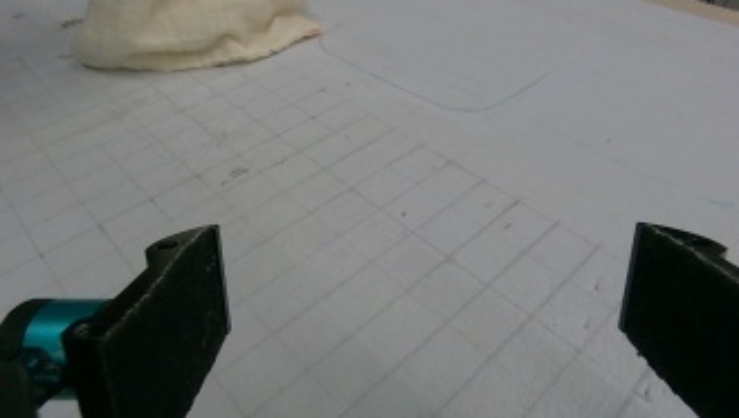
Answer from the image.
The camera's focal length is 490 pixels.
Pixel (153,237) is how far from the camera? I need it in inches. 8.1 inches
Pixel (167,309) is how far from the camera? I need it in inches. 3.0 inches
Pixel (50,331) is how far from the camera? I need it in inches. 2.7 inches
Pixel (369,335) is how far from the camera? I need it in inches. 6.7 inches
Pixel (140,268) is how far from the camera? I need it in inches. 7.7 inches
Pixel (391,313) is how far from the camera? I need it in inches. 7.0 inches
